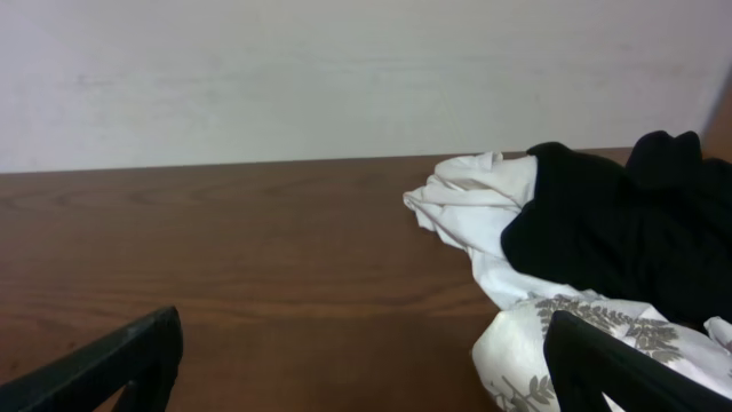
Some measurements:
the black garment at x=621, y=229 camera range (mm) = 321
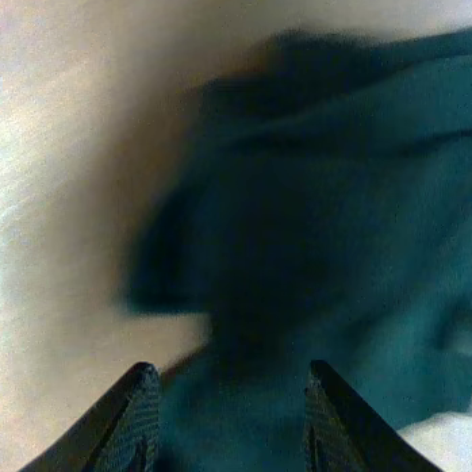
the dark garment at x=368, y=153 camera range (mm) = 164
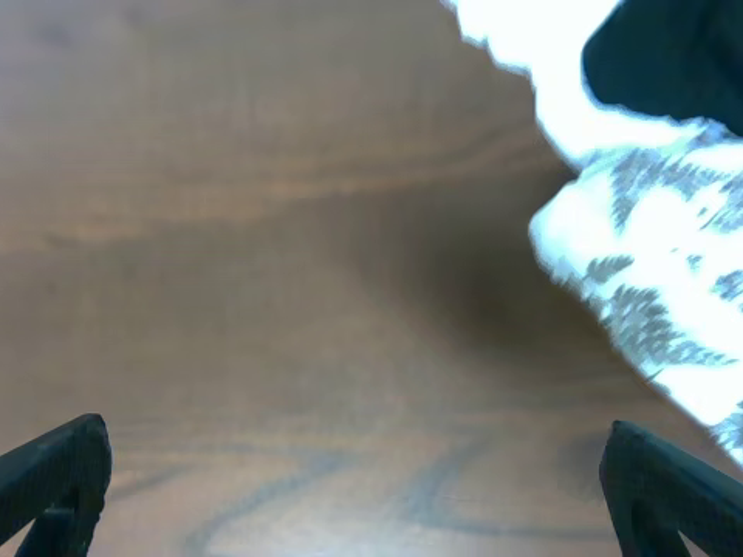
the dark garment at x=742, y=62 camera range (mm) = 303
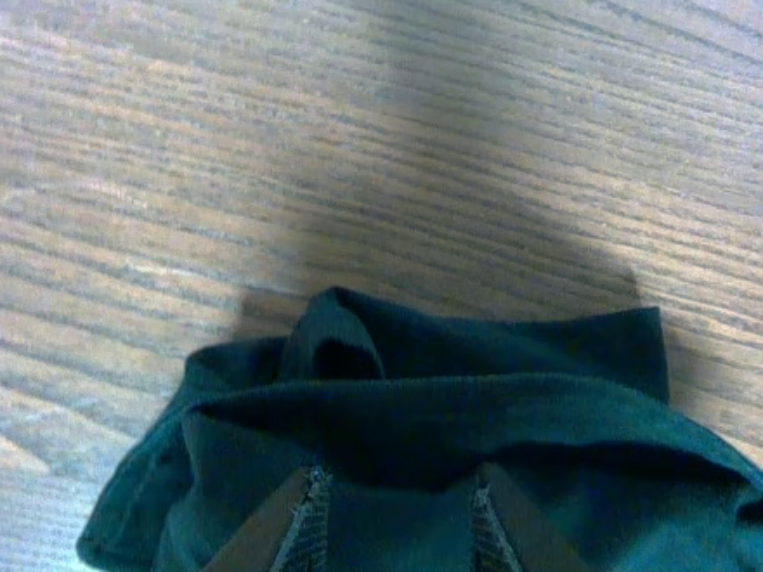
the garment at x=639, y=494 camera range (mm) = 134
